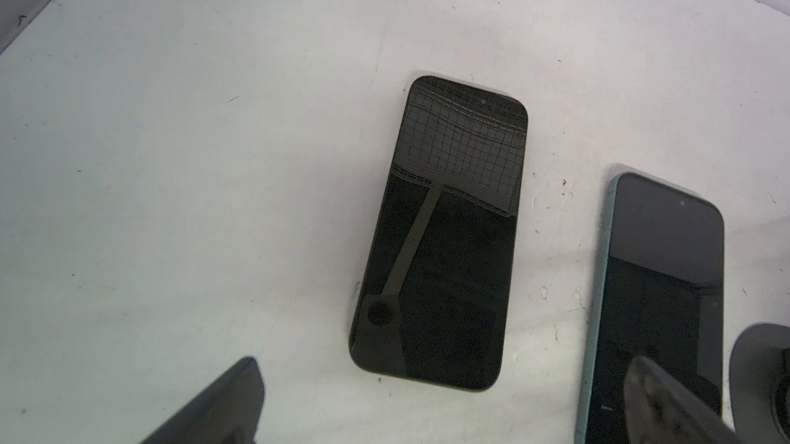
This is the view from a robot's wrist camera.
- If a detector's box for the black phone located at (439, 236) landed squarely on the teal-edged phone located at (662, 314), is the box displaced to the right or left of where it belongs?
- right
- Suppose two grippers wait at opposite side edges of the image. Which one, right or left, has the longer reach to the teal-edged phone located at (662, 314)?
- left
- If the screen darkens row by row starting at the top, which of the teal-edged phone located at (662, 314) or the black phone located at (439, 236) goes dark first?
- the black phone
